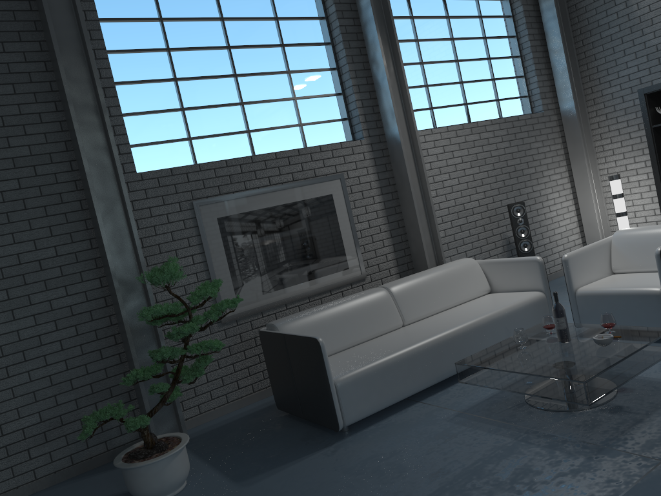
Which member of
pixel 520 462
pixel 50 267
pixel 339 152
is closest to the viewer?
pixel 520 462

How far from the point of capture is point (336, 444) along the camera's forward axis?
11.5 ft

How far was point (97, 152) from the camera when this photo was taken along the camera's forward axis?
4.01 metres

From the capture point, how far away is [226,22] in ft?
16.6

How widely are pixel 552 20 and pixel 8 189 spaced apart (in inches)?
242

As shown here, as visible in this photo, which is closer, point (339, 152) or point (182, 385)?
point (182, 385)

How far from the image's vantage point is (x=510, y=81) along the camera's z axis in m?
7.03

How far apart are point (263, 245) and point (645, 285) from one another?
294 centimetres

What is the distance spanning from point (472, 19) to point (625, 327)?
452 centimetres

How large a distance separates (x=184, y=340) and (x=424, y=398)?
1.71 m

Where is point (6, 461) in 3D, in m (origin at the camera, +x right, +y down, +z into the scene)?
(-2.14, 1.41, 3.78)

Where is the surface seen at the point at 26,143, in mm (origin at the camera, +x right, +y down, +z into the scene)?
(-2107, -726, 3963)

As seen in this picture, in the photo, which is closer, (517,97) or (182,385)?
(182,385)

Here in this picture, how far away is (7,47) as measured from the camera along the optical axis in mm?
3940

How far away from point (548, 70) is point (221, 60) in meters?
4.27

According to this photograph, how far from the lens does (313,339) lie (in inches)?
140

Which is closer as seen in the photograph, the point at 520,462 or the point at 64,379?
the point at 520,462

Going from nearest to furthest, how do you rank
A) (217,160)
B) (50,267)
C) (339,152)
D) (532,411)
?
(532,411), (50,267), (217,160), (339,152)

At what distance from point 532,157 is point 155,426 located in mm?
5148

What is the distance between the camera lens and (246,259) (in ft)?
15.6

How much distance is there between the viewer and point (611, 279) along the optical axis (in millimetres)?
4556

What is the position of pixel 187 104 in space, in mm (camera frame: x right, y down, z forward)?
(-1200, -1206, 4806)

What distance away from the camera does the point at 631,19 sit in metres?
6.42
